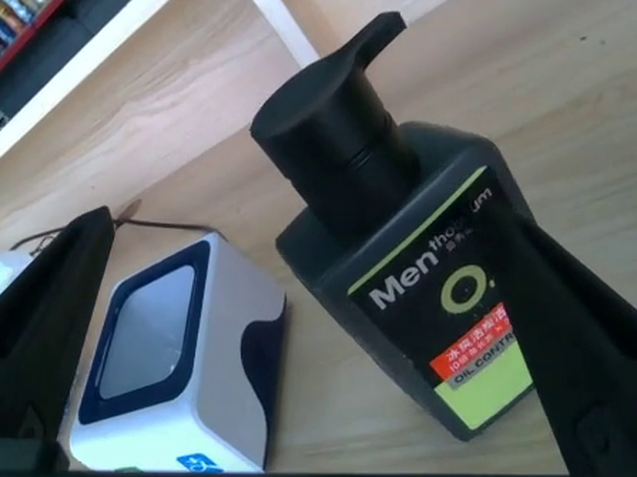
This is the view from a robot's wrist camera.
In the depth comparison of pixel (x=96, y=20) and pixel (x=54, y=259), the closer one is pixel (x=54, y=259).
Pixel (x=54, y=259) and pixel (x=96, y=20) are 2246 millimeters apart.
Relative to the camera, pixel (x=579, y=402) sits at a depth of 87 millimeters.
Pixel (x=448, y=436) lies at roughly 183 millimeters from the camera.
